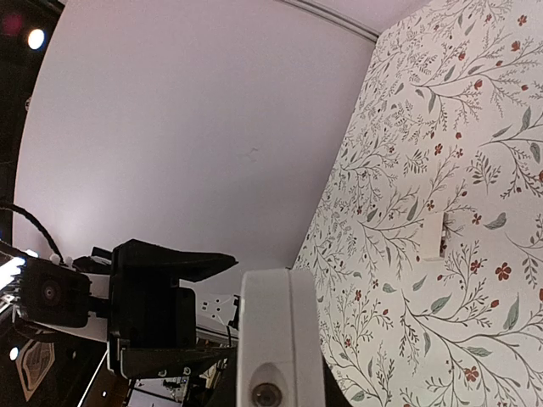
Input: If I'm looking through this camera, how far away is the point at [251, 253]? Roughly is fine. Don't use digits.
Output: Eighty-two centimetres
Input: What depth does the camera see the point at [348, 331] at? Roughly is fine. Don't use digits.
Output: Forty-one centimetres
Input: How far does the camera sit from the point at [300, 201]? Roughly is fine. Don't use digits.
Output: Eighty centimetres
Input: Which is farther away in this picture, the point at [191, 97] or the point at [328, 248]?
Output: The point at [191, 97]
